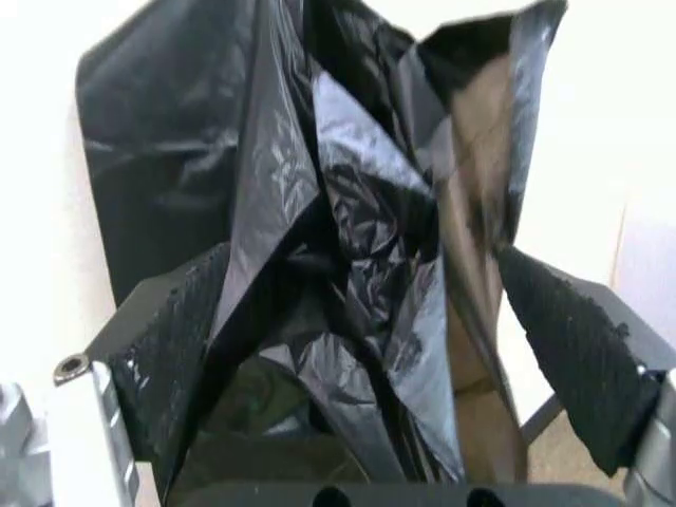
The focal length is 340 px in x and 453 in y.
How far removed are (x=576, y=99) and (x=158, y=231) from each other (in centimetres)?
68.1

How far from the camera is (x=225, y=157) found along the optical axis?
25.0cm

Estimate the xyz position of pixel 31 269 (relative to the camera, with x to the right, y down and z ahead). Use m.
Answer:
(-0.217, 0.009, 0.239)

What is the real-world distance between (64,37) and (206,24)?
9.0 cm

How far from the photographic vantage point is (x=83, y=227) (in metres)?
0.250

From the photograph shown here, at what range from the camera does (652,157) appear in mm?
784

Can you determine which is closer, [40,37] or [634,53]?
[40,37]

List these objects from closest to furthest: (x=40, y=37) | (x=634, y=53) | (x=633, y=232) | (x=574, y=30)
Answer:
(x=40, y=37)
(x=574, y=30)
(x=634, y=53)
(x=633, y=232)

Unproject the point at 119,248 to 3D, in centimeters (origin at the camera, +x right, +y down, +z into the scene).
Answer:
(-15.2, -0.3, 23.7)

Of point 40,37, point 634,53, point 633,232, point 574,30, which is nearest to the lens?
point 40,37

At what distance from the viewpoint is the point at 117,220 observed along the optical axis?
9.18 inches

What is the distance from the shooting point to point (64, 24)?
221 millimetres

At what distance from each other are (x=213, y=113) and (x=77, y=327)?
6.47 inches

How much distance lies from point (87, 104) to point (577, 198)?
30.95 inches

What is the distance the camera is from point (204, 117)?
243mm

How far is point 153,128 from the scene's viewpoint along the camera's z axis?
0.232 metres

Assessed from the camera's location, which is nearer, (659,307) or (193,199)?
(193,199)

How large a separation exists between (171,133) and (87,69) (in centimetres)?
5.8

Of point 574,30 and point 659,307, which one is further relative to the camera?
point 659,307

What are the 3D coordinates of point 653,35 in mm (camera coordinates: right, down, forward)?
(661, -342, 716)

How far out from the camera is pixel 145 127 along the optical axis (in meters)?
0.231

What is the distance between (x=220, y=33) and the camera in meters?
0.243

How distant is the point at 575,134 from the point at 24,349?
2.594ft
